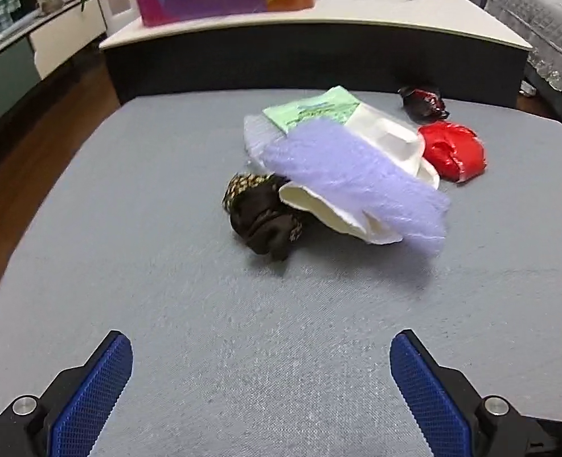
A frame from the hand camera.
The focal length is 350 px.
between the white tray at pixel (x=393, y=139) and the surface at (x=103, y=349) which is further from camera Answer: The white tray at pixel (x=393, y=139)
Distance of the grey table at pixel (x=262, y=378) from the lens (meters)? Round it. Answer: Approx. 0.20 m
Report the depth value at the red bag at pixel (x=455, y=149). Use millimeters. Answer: Approx. 295 mm
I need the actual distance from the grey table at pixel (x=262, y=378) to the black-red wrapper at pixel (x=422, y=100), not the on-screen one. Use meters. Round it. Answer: Approx. 0.34 m
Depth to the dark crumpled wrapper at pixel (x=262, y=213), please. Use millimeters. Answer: Approx. 244 mm
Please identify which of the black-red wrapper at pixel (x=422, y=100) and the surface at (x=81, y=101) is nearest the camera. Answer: The black-red wrapper at pixel (x=422, y=100)
